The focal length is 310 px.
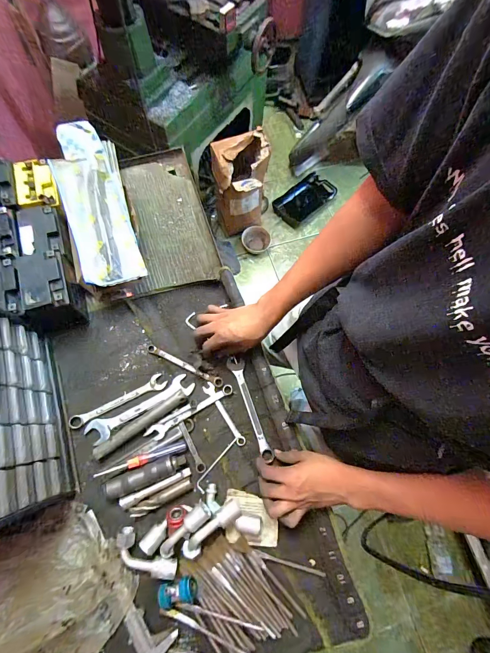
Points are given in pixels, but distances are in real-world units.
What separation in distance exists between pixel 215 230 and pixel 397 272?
4.296 feet

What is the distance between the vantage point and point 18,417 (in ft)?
1.44

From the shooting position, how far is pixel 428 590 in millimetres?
1096

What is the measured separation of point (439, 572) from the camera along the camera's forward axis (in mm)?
1073

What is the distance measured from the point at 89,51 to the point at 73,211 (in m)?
1.47

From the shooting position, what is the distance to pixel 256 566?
0.48 metres

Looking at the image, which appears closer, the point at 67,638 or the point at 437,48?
the point at 437,48

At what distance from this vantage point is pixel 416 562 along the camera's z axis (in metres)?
1.11

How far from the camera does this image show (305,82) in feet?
5.57

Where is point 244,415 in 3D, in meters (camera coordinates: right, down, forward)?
(-0.002, 0.165, 0.563)

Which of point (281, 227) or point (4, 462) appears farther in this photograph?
point (281, 227)

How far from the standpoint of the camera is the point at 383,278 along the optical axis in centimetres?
33.6

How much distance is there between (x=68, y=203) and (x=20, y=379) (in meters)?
0.33

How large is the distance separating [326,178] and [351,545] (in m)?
1.67

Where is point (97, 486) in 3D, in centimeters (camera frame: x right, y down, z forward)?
(-23.9, 26.0, 49.7)

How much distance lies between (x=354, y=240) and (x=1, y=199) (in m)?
0.64

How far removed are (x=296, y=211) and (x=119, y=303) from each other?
121.5cm

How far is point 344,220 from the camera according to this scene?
43.2 cm

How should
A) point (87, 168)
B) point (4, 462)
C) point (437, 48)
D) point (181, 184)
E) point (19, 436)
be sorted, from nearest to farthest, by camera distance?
point (437, 48) < point (4, 462) < point (19, 436) < point (87, 168) < point (181, 184)

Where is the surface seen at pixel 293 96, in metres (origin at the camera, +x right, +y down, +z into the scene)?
(0.273, -1.289, 1.711)

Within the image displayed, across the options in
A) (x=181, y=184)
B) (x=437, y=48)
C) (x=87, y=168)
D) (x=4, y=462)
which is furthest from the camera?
(x=181, y=184)

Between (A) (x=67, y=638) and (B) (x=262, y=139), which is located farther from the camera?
(B) (x=262, y=139)

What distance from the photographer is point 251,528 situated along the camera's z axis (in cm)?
47.8
